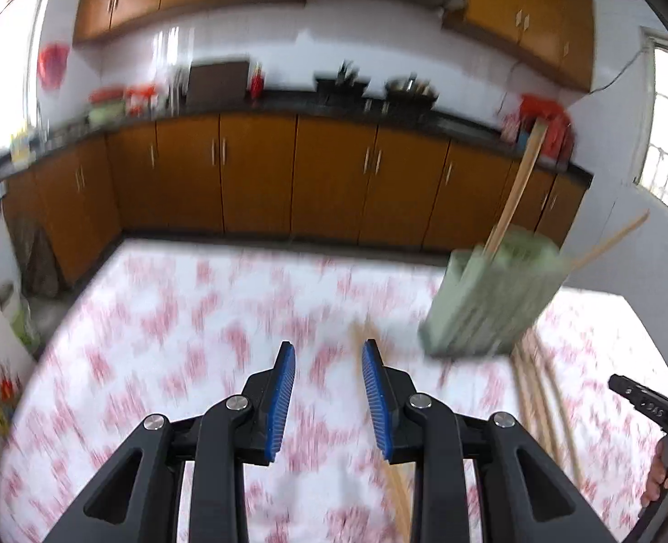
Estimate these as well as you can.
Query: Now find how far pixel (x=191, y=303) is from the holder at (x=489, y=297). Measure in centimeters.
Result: About 31.5 cm, straight-line.
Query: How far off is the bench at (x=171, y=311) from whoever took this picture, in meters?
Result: About 0.285 m from the camera.
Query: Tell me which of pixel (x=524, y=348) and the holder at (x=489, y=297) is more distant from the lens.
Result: Pixel (x=524, y=348) lies farther out.
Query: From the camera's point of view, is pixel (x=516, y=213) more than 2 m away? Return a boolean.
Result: false
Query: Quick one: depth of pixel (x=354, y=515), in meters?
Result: 0.150 m, roughly.
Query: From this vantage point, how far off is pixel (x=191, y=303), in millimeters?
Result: The camera is 298 mm from pixel (x=191, y=303).
